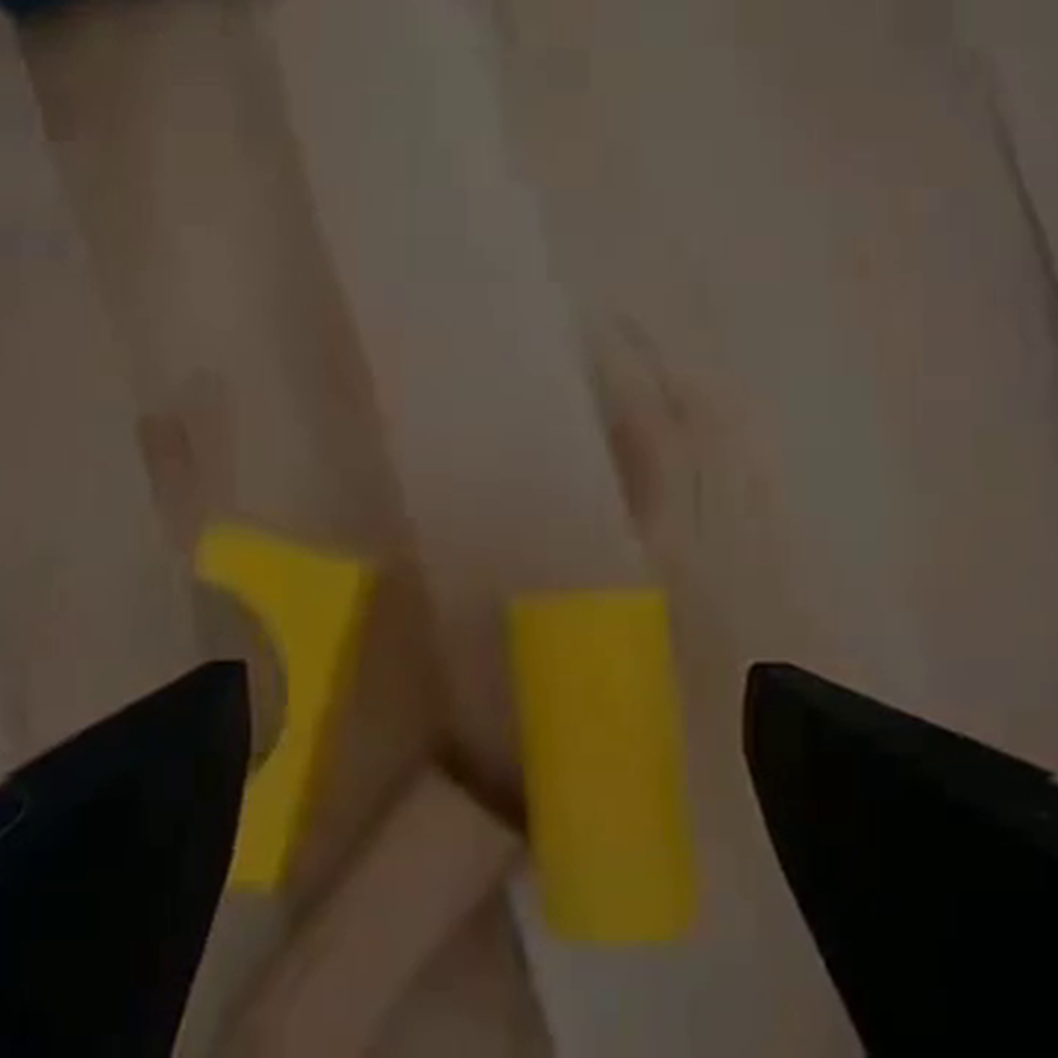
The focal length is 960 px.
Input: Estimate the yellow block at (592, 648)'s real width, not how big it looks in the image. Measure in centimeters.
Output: 2.7 centimeters
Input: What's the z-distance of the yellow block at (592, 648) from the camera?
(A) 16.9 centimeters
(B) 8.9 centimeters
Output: (A)
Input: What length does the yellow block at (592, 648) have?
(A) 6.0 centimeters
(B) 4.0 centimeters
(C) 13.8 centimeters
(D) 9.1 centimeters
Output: (A)
